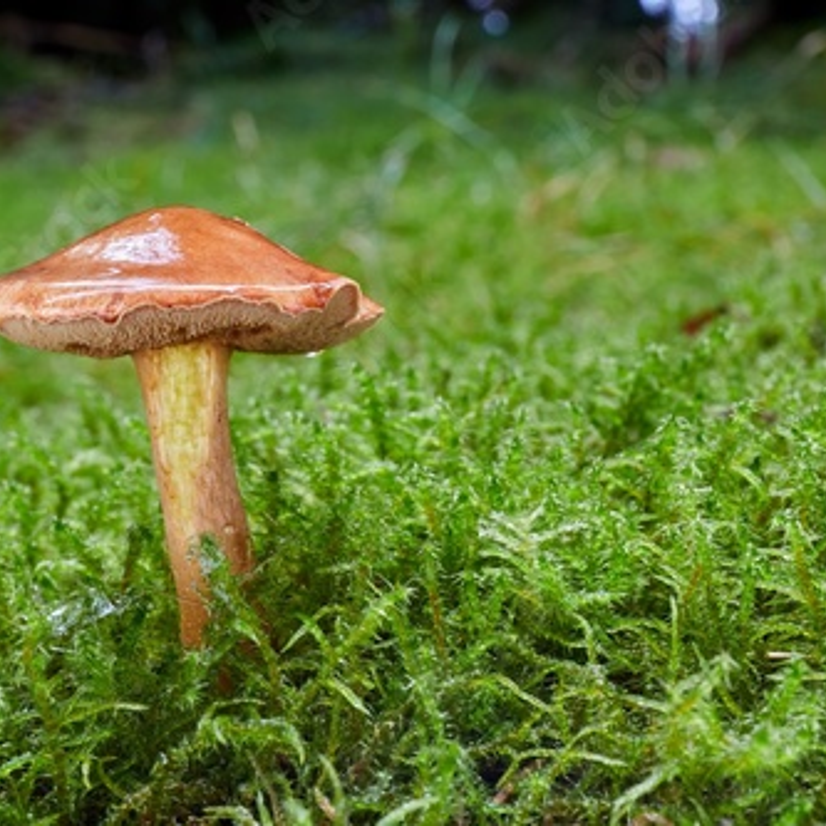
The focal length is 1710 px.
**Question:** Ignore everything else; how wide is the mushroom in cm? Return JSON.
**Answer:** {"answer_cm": 5.9}

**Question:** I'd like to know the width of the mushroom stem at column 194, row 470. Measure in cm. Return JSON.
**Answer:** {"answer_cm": 1.4}

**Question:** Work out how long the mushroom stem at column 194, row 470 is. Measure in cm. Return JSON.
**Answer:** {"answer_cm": 5.3}

